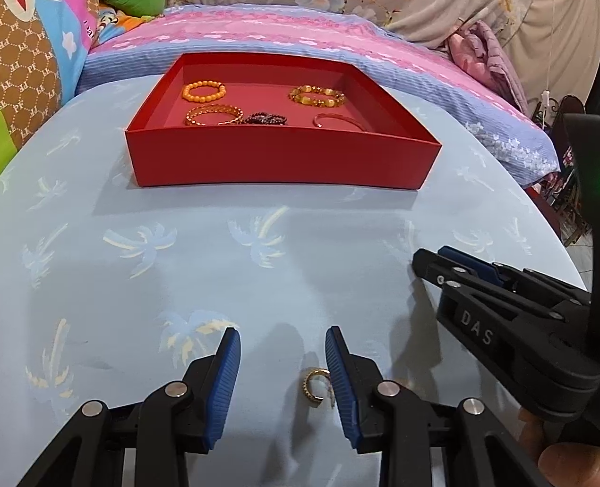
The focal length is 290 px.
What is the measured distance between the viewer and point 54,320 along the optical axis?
117mm

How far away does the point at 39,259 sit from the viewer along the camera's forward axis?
13.8cm

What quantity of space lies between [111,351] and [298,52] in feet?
1.723

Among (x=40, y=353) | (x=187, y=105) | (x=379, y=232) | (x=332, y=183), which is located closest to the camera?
(x=40, y=353)

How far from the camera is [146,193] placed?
0.630ft

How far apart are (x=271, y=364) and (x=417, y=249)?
0.435 feet

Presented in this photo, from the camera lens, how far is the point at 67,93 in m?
0.312

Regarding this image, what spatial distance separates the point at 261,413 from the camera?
11.6 cm

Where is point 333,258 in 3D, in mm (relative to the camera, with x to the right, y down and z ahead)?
(21, 9, 183)

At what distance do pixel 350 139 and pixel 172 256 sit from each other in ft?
0.468

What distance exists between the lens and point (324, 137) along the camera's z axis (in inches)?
7.50

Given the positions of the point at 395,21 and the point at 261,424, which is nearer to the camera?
the point at 261,424

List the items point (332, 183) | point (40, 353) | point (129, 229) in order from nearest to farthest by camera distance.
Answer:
point (40, 353)
point (129, 229)
point (332, 183)

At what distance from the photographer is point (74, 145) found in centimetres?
22.4

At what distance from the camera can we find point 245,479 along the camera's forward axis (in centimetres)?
9.4

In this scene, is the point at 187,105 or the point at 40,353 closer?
the point at 40,353

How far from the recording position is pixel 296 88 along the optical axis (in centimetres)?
34.7

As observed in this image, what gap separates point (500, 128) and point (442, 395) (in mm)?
694

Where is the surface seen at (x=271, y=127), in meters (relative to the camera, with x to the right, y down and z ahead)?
(-0.018, -0.076, 0.178)

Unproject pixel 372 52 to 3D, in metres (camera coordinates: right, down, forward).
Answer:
(0.183, -0.464, 0.578)

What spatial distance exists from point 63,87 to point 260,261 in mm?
447

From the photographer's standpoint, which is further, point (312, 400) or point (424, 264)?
point (424, 264)

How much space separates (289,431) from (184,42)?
57.7cm
